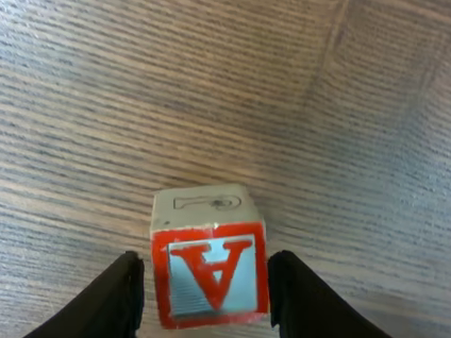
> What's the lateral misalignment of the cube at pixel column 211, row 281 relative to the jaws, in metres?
Right: 0.001 m.
